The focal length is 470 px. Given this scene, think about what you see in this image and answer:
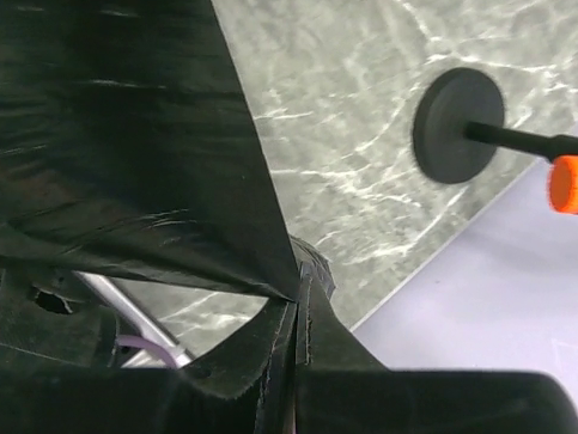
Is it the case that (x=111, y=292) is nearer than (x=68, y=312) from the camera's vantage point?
No

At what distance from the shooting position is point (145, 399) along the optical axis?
0.033 meters

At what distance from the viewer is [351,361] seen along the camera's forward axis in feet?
0.256

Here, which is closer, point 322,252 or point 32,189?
point 32,189

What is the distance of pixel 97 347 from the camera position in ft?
0.699

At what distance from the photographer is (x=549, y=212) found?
507 millimetres

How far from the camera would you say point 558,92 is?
0.500 m

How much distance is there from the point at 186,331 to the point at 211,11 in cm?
24.6

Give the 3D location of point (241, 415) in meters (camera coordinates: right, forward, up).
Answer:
(-0.005, 0.047, -0.020)

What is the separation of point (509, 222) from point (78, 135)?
44.8cm

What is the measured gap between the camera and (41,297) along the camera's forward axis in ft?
0.689

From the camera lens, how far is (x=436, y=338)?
46.2 cm

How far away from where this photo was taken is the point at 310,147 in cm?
38.6

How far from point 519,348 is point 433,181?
175 millimetres

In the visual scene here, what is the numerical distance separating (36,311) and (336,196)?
26.3 cm

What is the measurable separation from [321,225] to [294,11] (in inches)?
6.88

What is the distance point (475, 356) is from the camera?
425mm

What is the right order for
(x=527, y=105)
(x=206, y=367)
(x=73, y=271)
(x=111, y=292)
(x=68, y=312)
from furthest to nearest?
(x=527, y=105) → (x=111, y=292) → (x=73, y=271) → (x=68, y=312) → (x=206, y=367)

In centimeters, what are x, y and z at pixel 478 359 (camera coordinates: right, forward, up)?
(17.5, 42.3, -13.2)

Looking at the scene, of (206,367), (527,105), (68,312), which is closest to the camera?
(206,367)

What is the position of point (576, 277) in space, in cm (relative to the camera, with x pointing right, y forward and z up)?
(27.6, 43.2, -5.9)

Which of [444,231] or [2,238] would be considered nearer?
[2,238]

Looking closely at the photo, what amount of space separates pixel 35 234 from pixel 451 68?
362mm
